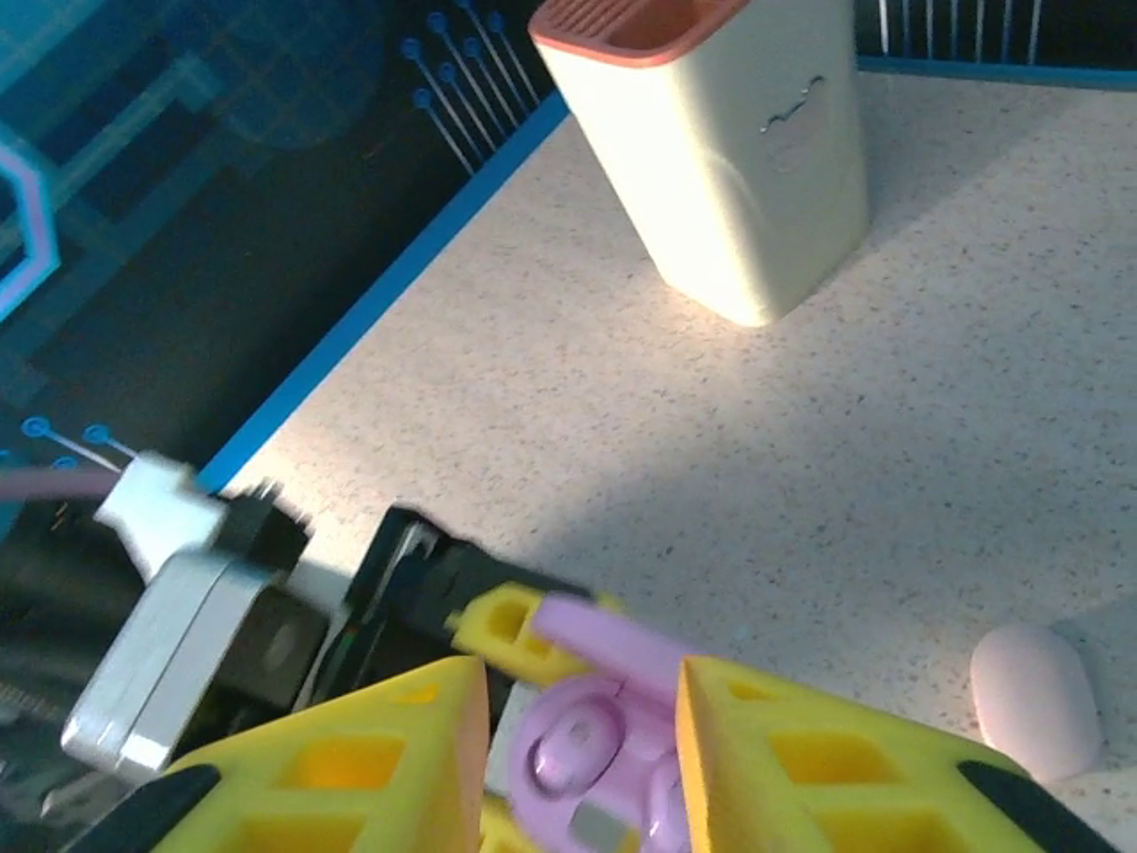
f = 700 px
Looking at the picture, what's the actual width of the pink earbud at <578, 747>? 1.5 centimeters
How long is the pink earbud at <578, 747> physically? 2.4 centimeters
